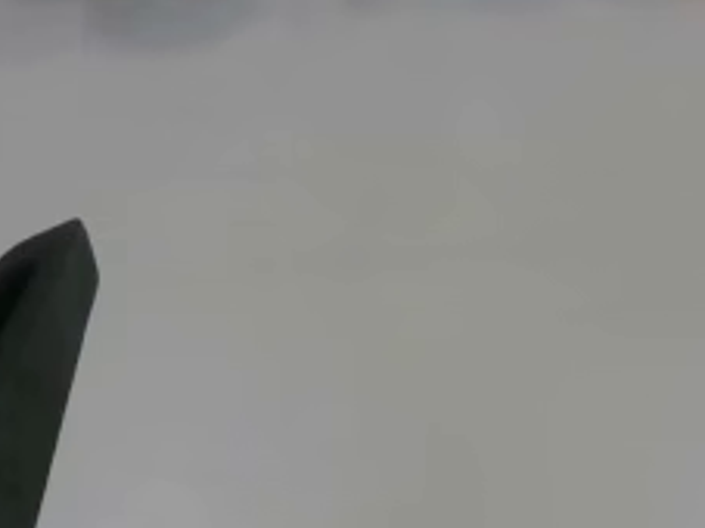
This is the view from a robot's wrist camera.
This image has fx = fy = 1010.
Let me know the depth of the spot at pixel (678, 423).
0.282 m
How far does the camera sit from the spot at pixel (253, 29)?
0.483 m
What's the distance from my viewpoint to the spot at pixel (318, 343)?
0.318 m
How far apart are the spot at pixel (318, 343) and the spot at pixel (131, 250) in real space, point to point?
0.086 m
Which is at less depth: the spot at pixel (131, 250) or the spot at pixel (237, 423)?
the spot at pixel (237, 423)
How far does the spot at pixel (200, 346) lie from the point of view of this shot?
0.321 m
